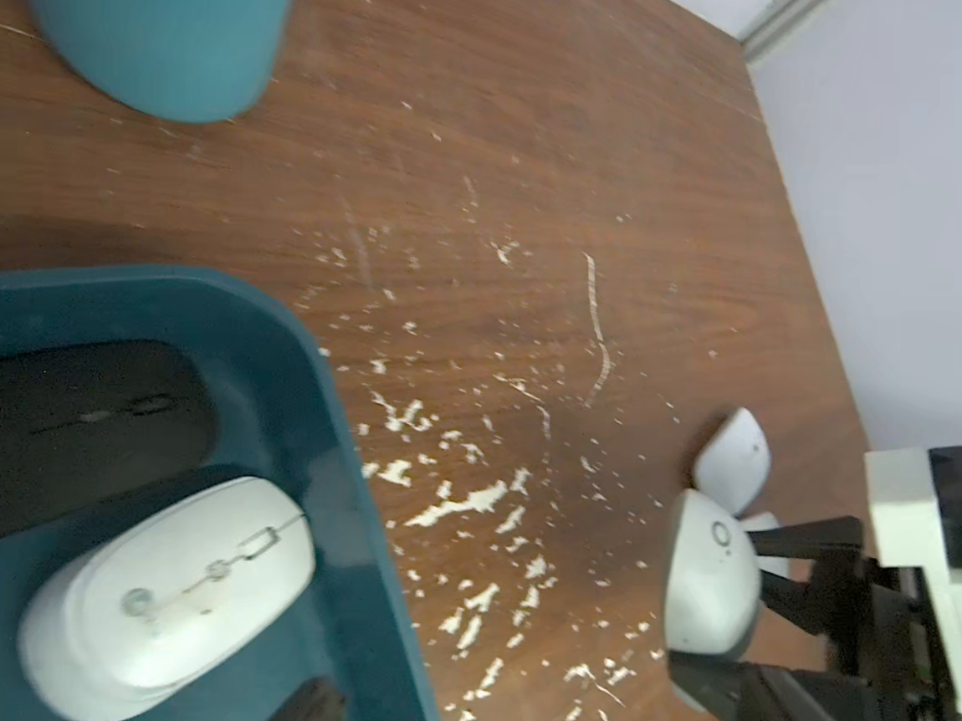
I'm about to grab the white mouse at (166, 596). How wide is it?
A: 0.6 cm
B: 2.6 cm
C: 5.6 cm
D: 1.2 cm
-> C: 5.6 cm
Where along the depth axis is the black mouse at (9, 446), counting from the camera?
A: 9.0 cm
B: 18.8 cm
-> B: 18.8 cm
